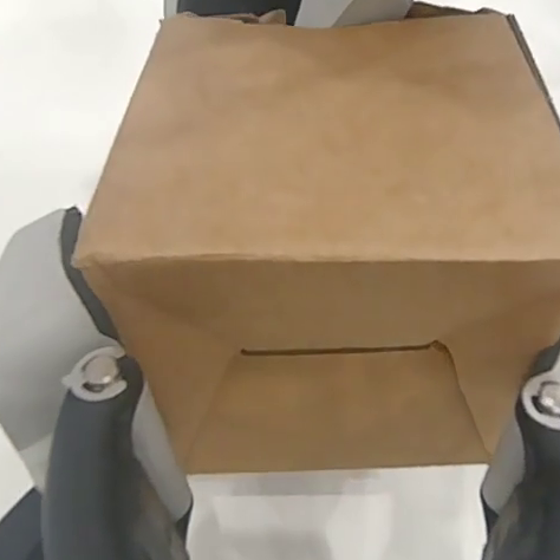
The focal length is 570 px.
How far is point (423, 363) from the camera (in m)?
0.112
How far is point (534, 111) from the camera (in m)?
0.108
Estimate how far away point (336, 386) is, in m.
0.114
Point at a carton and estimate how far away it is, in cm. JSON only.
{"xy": [342, 152], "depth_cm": 10.0}
